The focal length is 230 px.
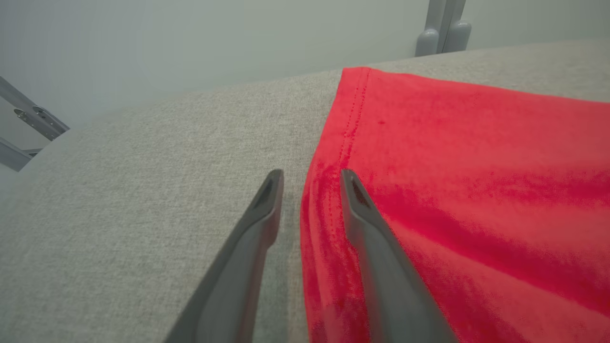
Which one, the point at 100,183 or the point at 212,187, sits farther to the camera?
the point at 100,183

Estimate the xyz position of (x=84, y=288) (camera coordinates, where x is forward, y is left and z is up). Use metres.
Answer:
(0.110, 0.109, -0.062)

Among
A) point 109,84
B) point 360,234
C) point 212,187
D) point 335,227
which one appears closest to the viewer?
point 360,234

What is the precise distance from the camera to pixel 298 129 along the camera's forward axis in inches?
5.98

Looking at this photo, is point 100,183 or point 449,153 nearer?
point 449,153

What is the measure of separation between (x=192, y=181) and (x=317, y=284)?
9.4cm

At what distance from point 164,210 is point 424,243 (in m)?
0.133

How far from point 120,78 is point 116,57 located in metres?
0.052

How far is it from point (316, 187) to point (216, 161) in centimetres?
7.0

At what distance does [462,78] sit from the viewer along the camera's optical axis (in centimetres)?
16.6

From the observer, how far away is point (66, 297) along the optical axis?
0.109m

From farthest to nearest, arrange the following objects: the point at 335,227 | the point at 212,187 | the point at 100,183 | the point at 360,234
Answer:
the point at 100,183 > the point at 212,187 > the point at 335,227 > the point at 360,234

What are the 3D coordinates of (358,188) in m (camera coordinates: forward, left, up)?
(0.096, -0.022, -0.010)

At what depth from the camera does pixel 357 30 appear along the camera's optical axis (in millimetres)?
434

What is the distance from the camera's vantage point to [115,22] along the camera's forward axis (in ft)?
1.376

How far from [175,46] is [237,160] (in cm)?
44.7

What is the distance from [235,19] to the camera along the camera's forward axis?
42.0 cm

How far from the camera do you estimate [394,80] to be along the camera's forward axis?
15.2 cm

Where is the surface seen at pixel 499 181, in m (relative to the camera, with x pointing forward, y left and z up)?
(0.103, -0.088, -0.008)

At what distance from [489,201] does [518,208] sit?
0.011 meters

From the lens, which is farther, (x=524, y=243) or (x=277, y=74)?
(x=277, y=74)

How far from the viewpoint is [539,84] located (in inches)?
5.76

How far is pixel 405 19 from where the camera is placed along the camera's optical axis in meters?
0.418
